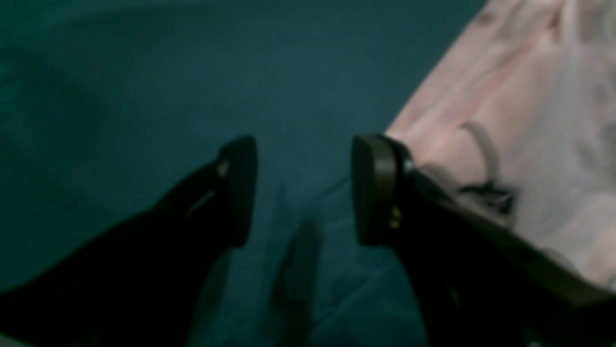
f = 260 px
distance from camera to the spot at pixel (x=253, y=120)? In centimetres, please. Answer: roughly 14.3 cm
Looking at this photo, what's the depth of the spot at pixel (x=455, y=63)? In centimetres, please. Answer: roughly 13.6 cm
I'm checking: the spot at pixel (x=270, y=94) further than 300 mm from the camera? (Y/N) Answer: N
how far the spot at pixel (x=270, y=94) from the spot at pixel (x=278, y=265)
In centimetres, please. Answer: roughly 10.3 cm
